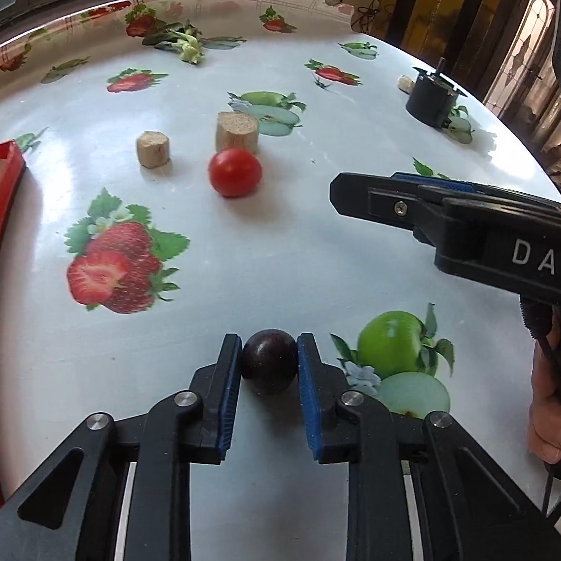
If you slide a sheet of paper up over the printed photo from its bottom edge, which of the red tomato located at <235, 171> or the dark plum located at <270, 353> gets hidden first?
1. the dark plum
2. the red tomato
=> 1.
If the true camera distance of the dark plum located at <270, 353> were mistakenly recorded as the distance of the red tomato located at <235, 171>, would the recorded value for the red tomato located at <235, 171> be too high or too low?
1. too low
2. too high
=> 1.
